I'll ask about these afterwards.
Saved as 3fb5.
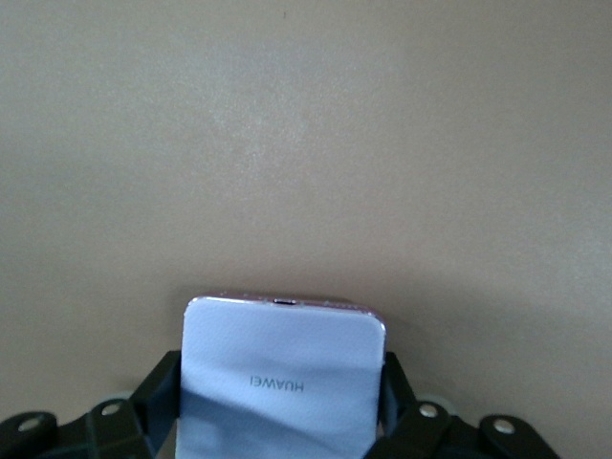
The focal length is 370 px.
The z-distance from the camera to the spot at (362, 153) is 149 mm.
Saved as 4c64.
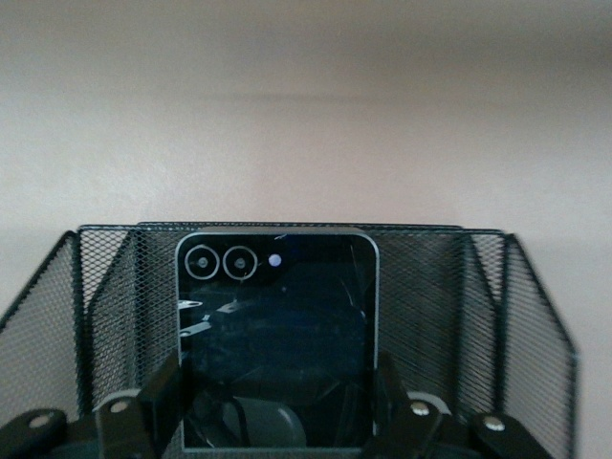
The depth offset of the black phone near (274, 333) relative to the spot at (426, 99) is -134 mm.
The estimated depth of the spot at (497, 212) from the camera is 272 mm.
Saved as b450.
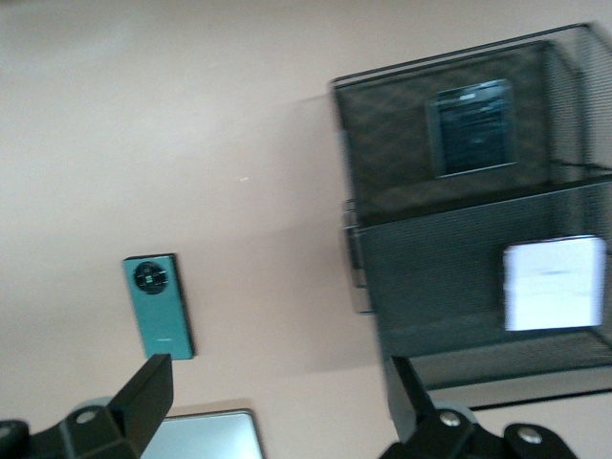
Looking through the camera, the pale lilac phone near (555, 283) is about 327 mm away.
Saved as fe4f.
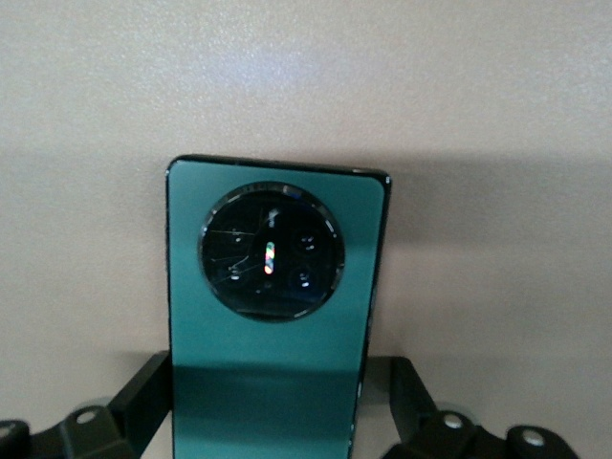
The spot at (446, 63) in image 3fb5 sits 148 mm from the camera.
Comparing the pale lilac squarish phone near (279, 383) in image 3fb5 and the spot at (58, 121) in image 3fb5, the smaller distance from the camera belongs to the pale lilac squarish phone near (279, 383) in image 3fb5.
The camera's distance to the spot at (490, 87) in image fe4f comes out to 118 mm.
